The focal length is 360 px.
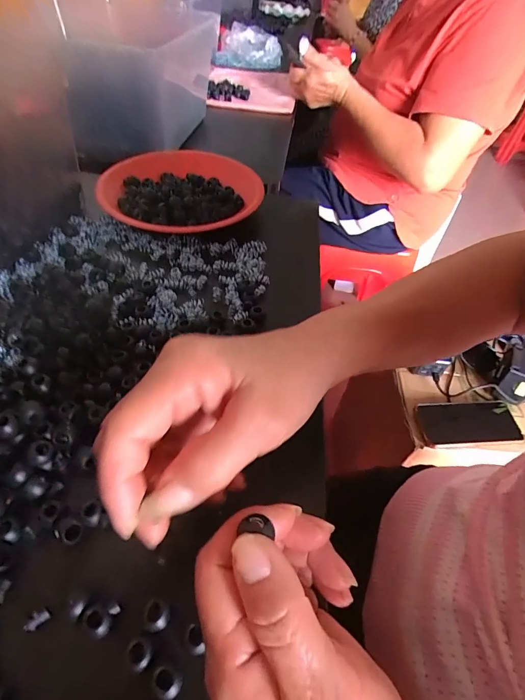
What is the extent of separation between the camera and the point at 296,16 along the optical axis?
1557mm

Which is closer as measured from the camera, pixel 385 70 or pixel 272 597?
pixel 272 597

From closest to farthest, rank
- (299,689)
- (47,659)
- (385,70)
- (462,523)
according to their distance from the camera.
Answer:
(299,689), (47,659), (462,523), (385,70)

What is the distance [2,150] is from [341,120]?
0.664 meters

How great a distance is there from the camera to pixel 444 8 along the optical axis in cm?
64.6

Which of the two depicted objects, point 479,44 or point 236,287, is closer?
point 236,287

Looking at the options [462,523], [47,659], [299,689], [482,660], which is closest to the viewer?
[299,689]

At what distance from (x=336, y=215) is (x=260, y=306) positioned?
0.588 m

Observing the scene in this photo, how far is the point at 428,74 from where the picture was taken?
639 mm

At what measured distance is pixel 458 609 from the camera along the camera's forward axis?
0.242 m

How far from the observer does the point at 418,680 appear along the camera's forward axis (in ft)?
0.783

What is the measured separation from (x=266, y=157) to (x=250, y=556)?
83.5 cm

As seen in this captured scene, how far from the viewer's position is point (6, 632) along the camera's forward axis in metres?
0.180

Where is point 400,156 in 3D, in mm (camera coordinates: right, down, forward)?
(252, -354, 663)

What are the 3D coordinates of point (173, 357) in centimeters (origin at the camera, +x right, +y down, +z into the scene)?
(-3.8, 0.3, 15.7)

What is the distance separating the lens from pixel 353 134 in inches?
29.57

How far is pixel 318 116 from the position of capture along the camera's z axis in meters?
0.766

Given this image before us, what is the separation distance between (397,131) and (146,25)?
0.691 meters

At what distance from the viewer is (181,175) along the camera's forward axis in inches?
19.65

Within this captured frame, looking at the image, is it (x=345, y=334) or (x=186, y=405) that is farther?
(x=345, y=334)

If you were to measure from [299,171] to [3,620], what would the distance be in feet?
2.835

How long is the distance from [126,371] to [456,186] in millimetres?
841

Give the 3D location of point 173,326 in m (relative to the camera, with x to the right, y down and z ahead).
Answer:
(-0.078, -0.021, 0.317)
